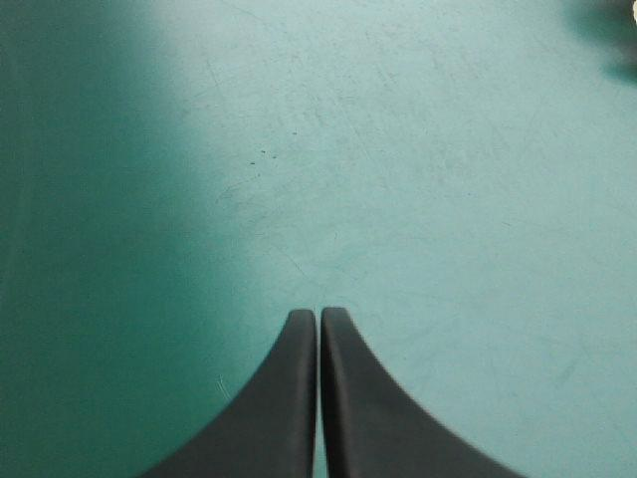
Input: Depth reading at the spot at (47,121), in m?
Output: 0.402 m.
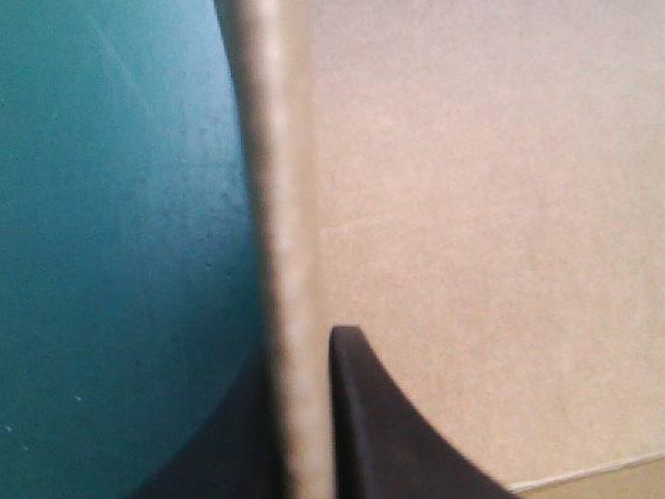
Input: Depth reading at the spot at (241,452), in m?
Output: 0.077 m.
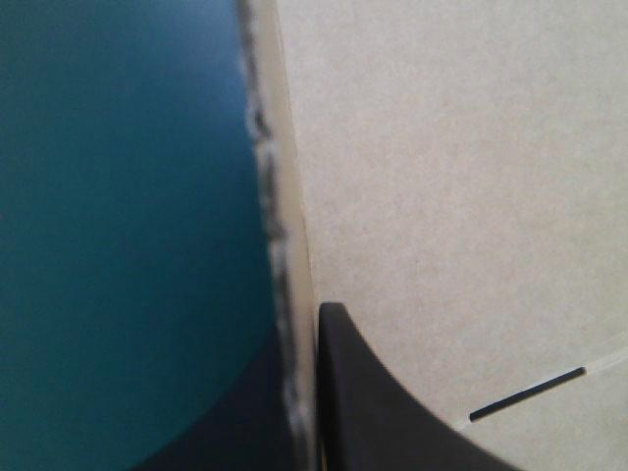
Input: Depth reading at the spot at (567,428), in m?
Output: 0.234 m.
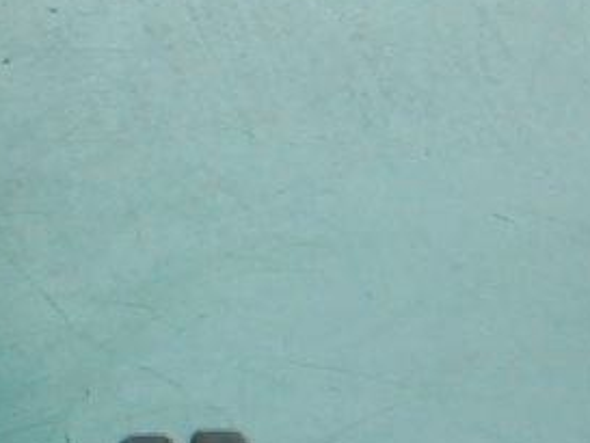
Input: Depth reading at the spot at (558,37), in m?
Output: 0.388 m.
